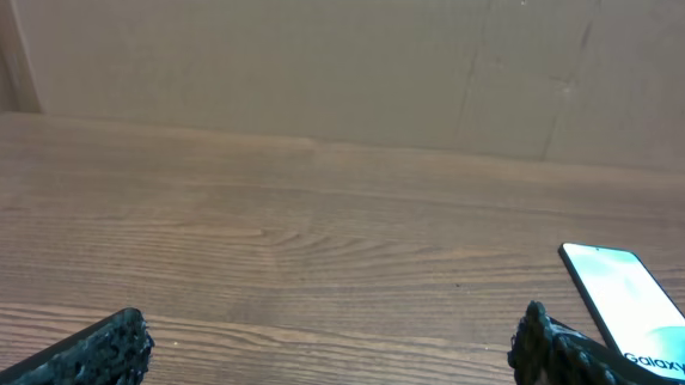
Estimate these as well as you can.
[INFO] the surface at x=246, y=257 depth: 0.371 m
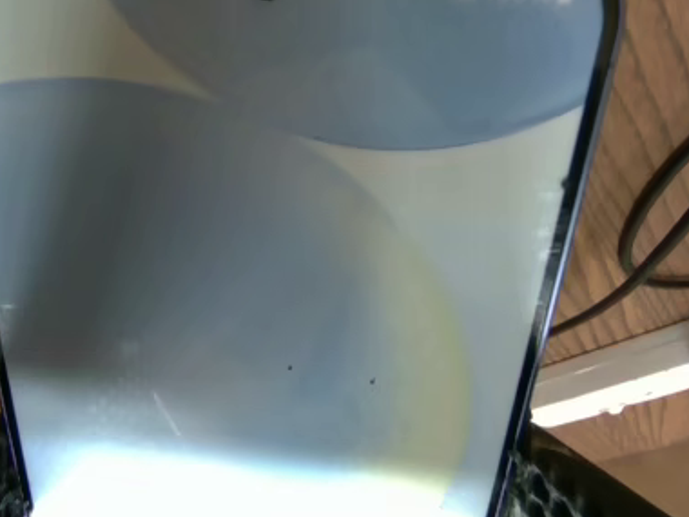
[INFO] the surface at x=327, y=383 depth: 0.079 m
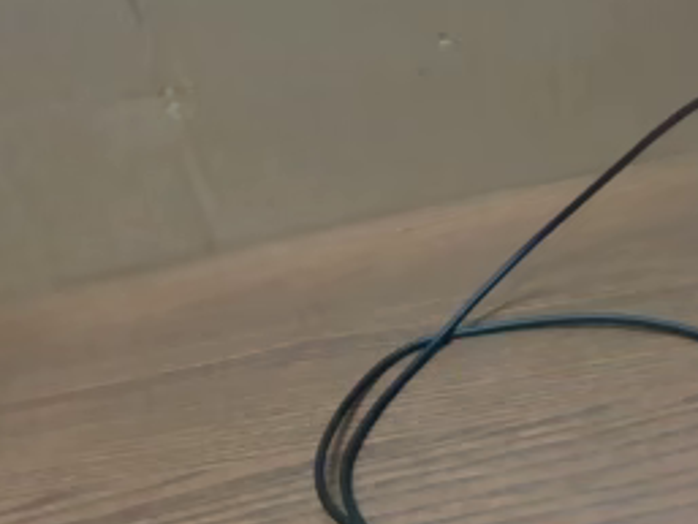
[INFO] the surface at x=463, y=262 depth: 0.549 m
